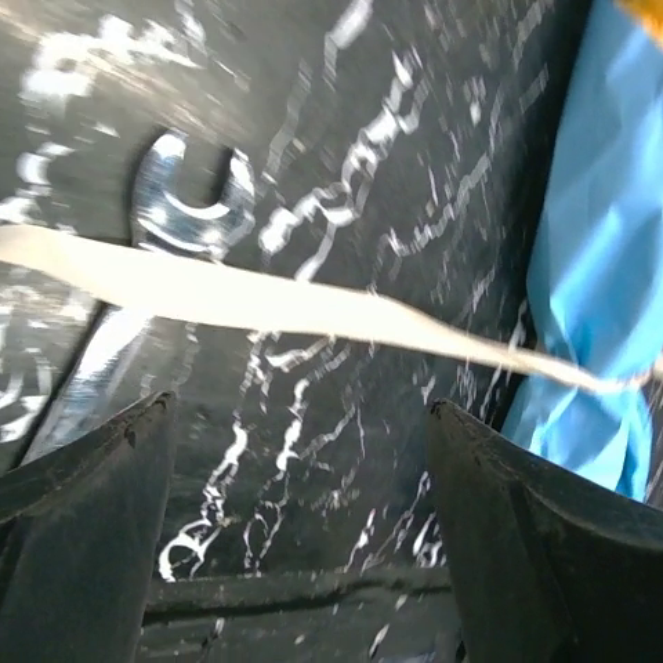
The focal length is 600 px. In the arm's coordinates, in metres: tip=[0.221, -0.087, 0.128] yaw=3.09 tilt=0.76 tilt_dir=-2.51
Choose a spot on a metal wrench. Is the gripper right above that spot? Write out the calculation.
Metal wrench: at (185, 231)
Going straight down, the gripper lands at: (128, 283)
Gap right in the image ≈ 0.026 m
Gap up in the image ≈ 0.017 m
Image right, in the arm's axes = (cos(yaw), sin(yaw)) = (cos(3.09), sin(3.09)) = (-0.999, 0.052)
Image up, in the arm's axes = (-sin(yaw), cos(yaw)) = (-0.052, -0.999)
Move = gap right × image right + gap up × image up = 0.026 × (-0.999, 0.052) + 0.017 × (-0.052, -0.999) = (-0.027, -0.016) m
New position = tip + move = (0.221, -0.087) + (-0.027, -0.016) = (0.194, -0.103) m
Distance to move = √((-0.027)² + (-0.016)²) = 0.031 m
Lined up (within 0.02 m)? 0.031 ≥ 0.02, so no
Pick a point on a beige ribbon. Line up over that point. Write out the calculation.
Beige ribbon: at (181, 289)
Going straight down, the gripper lands at: (128, 283)
Gap right in the image ≈ 0.022 m
Gap up in the image ≈ -0.007 m
Image right, in the arm's axes = (cos(yaw), sin(yaw)) = (cos(3.09), sin(3.09)) = (-0.999, 0.052)
Image up, in the arm's axes = (-sin(yaw), cos(yaw)) = (-0.052, -0.999)
Move = gap right × image right + gap up × image up = 0.022 × (-0.999, 0.052) + (-0.007) × (-0.052, -0.999) = (-0.022, 0.008) m
New position = tip + move = (0.221, -0.087) + (-0.022, 0.008) = (0.199, -0.079) m
Distance to move = √((-0.022)² + 0.008²) = 0.023 m
Already lined up (within 0.02 m)? 0.023 ≥ 0.02, so no
